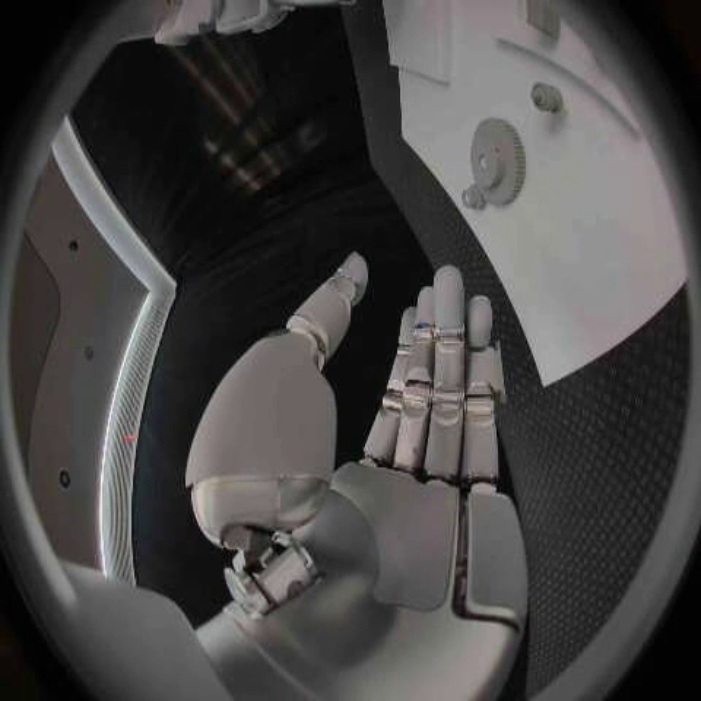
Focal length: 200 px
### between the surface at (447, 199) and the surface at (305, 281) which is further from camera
The surface at (305, 281)

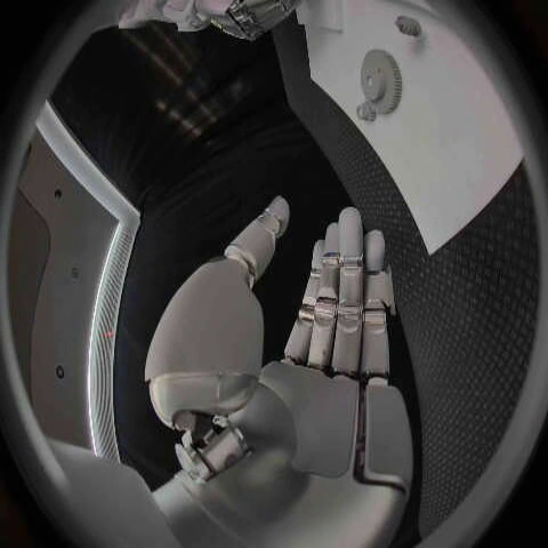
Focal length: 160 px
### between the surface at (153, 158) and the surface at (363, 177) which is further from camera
The surface at (153, 158)

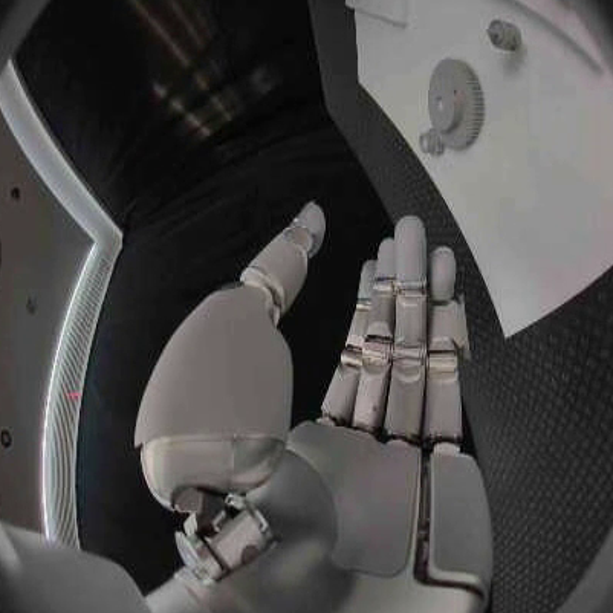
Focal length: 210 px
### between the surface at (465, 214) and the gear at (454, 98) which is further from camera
The surface at (465, 214)

